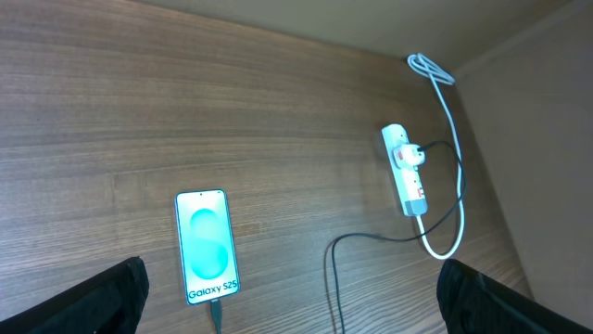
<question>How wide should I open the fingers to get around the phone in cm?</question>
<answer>7.0 cm</answer>
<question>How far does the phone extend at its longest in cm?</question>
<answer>14.4 cm</answer>
